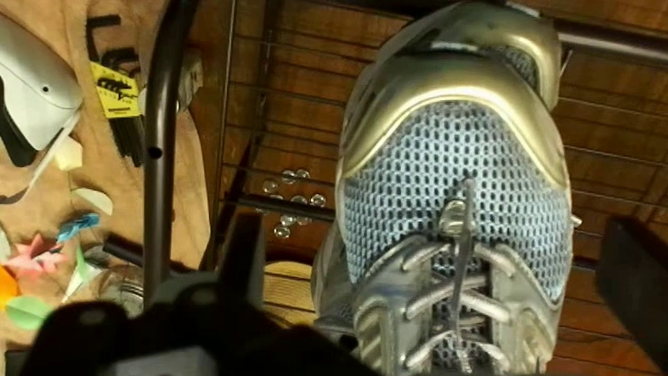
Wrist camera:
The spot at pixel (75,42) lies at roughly 68.4 cm from the camera.
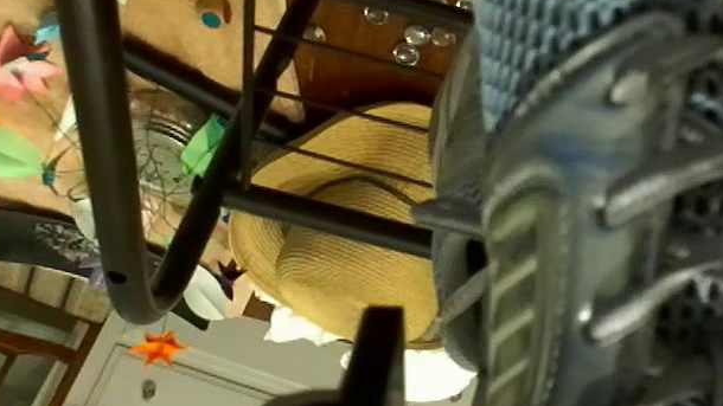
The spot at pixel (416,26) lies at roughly 68.6 cm from the camera.
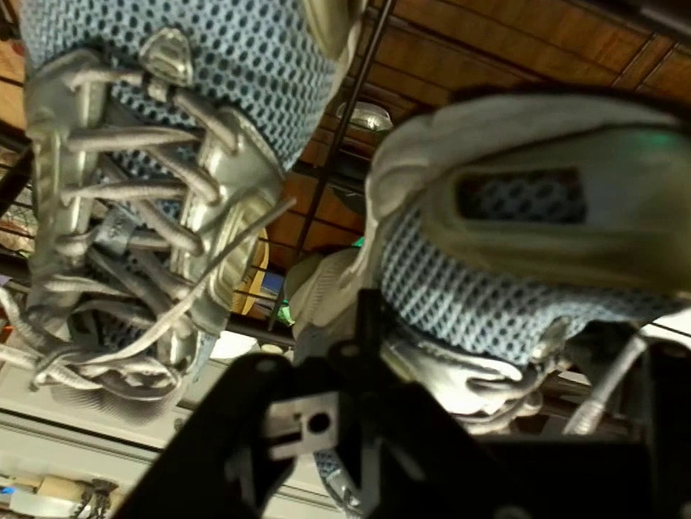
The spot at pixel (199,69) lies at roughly 15.0 cm from the camera.
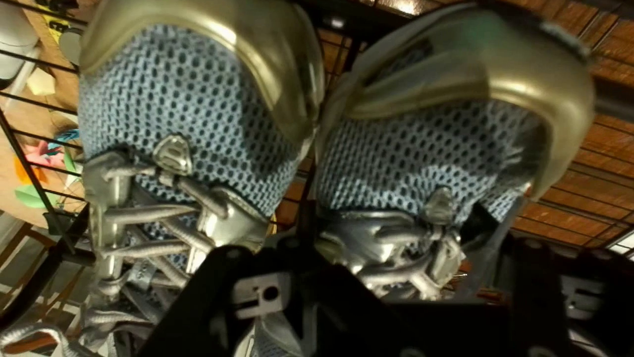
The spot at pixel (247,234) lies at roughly 15.7 cm from the camera.
